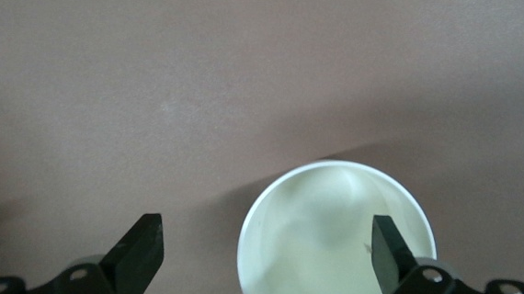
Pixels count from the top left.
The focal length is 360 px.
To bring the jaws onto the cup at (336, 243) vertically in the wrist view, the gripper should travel twenty-seven millimetres down.
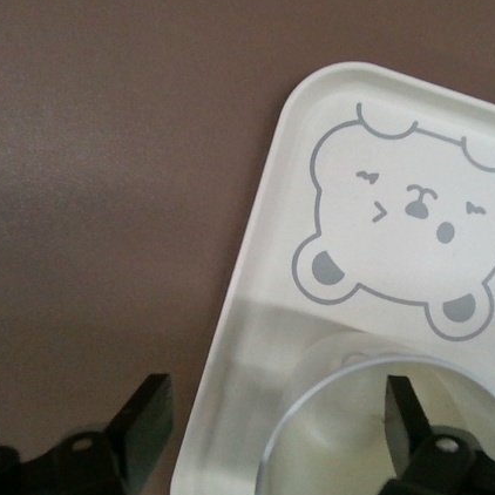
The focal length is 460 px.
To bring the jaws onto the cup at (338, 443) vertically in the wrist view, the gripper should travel thirty millimetres down.
